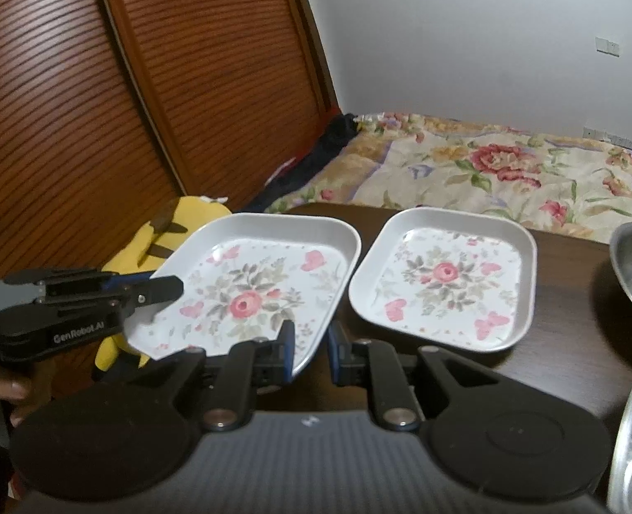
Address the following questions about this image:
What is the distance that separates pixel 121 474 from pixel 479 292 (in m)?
0.246

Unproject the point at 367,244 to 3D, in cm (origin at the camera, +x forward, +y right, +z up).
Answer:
(30.5, 5.1, 1.2)

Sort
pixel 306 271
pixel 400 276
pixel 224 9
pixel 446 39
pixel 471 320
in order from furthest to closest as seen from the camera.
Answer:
pixel 446 39 > pixel 224 9 > pixel 400 276 > pixel 471 320 > pixel 306 271

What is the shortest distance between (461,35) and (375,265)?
1641 millimetres

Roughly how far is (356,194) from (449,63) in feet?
3.852

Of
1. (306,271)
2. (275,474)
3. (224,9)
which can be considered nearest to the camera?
(275,474)

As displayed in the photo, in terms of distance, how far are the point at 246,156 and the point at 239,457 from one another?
2.985ft

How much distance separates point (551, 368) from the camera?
15.5 centimetres

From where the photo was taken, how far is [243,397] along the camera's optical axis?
0.064 meters

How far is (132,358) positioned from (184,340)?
0.550 meters

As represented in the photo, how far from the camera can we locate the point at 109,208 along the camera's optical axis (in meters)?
0.578

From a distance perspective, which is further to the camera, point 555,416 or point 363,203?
point 363,203

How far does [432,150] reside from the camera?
965 mm

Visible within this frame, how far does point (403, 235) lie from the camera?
288 mm

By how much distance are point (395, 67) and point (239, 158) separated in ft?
3.954

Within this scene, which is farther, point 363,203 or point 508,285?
point 363,203

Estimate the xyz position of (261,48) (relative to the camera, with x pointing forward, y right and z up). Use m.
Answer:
(0.803, -0.171, 0.660)

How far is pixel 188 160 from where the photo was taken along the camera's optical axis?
705 millimetres

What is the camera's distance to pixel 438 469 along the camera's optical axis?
41mm

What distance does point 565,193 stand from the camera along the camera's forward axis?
64.4cm

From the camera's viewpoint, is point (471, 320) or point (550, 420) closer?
point (550, 420)

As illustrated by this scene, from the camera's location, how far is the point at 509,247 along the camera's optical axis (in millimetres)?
239

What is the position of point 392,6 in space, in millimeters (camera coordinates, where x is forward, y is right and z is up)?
(1208, 412, 1345)
